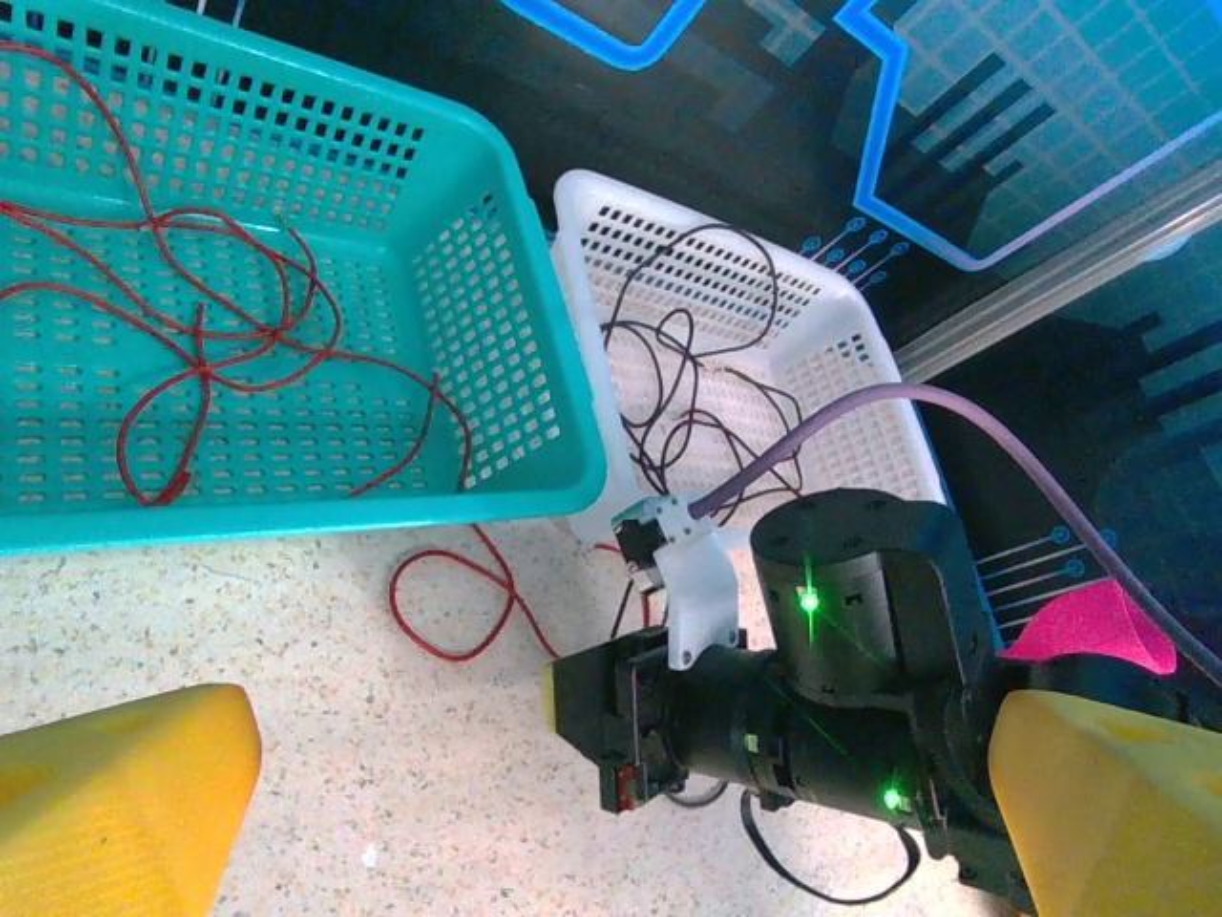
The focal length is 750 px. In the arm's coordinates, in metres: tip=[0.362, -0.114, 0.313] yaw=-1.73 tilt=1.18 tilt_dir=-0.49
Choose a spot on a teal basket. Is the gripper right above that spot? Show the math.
Teal basket: pixel (396, 182)
Going straight down, the gripper lands at: (157, 873)
Gap right in the image ≈ 0.002 m
Gap up in the image ≈ 0.369 m
Image right, in the arm's axes = (cos(yaw), sin(yaw)) = (cos(-1.73), sin(-1.73)) = (-0.159, -0.987)
Image up, in the arm's axes = (-sin(yaw), cos(yaw)) = (0.987, -0.159)
Move = gap right * image right + gap up * image up = 0.002 * (-0.159, -0.987) + 0.369 * (0.987, -0.159) = (0.364, -0.061) m
New position = tip + move = (0.362, -0.114) + (0.364, -0.061) = (0.726, -0.175) m
Length of the move = sqrt(0.364^2 + (-0.061)^2) = 0.369 m
Lined up (within 0.02 m)? 0.369 >= 0.02, so no
